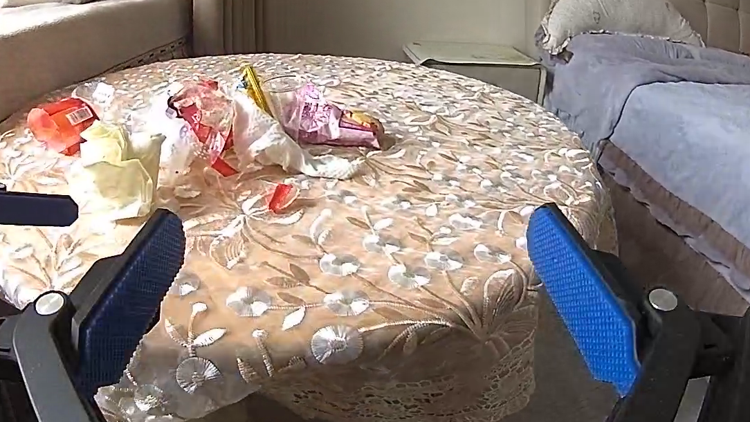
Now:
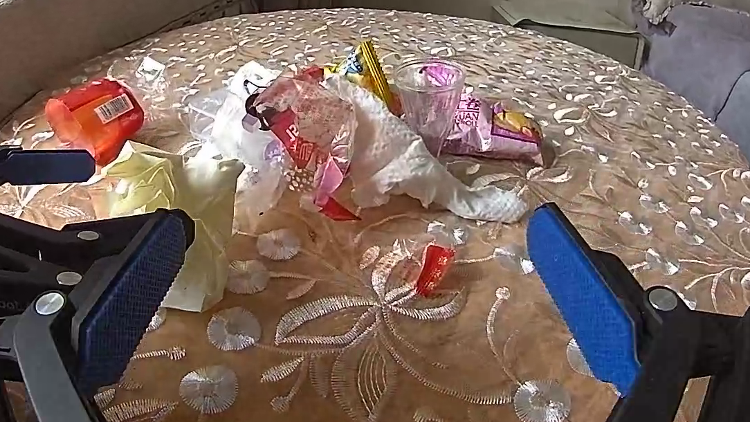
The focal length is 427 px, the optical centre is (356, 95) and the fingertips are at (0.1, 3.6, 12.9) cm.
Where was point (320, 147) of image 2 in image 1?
[214, 129]
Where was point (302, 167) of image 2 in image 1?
[202, 141]
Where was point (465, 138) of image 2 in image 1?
[320, 130]
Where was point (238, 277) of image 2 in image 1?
[161, 205]
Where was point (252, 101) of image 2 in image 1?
[171, 100]
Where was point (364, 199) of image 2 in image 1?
[245, 165]
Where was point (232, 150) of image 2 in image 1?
[158, 130]
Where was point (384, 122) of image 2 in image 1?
[253, 112]
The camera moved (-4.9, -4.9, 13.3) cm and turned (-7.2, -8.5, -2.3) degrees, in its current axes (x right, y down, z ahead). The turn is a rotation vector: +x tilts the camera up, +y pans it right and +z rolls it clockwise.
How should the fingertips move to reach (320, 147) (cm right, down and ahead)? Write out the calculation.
Same point in image 1: (214, 129)
Lens distortion: small
With the camera's turn undone = (214, 129) rotated by (7.2, 8.5, 2.3) degrees = (282, 71)
Parallax in y = 71 − 147 = -76 px
Pixels from centre = 71 − 95 = -24 px
Depth = (focal length × move down − pixels from centre × move ahead) ÷ parallax = (427 × (-4.9) − (-24) × 13.3) ÷ (-76) = (-2092.3 − (-319.2)) ÷ (-76) = -1773.1 ÷ (-76) = 23.3 cm
Right of the camera = (x − centre x) × depth ÷ focal length = (320 − 356) × 23.3 ÷ 427 = -2.0 cm
Down from the camera = (y − centre y) × depth ÷ focal length = (147 − 95) × 23.3 ÷ 427 = 2.8 cm
From the fingertips = (right, down, depth) − fingertips = (-2.0, 2.8, 23.3) − (0.1, 3.6, 12.9) = (-2.1, -0.8, 10.4) cm
Is that point where the fingertips would close? no
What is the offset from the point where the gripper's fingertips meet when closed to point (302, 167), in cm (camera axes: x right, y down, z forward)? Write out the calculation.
Same point in image 1: (202, 141)
Lens distortion: small
With the camera's turn undone = (202, 141) rotated by (7.2, 8.5, 2.3) degrees = (270, 82)
Parallax in y = 82 − 167 = -85 px
Pixels from centre = 82 − 95 = -13 px
Depth = (focal length × move down − pixels from centre × move ahead) ÷ parallax = (427 × (-4.9) − (-13) × 13.3) ÷ (-85) = (-2092.3 − (-172.9)) ÷ (-85) = -1919.4 ÷ (-85) = 22.6 cm
Right of the camera = (x − centre x) × depth ÷ focal length = (302 − 356) × 22.6 ÷ 427 = -2.9 cm
Down from the camera = (y − centre y) × depth ÷ focal length = (167 − 95) × 22.6 ÷ 427 = 3.8 cm
From the fingertips = (right, down, depth) − fingertips = (-2.9, 3.8, 22.6) − (0.1, 3.6, 12.9) = (-3.0, 0.2, 9.7) cm
Is that point where the fingertips would close? no
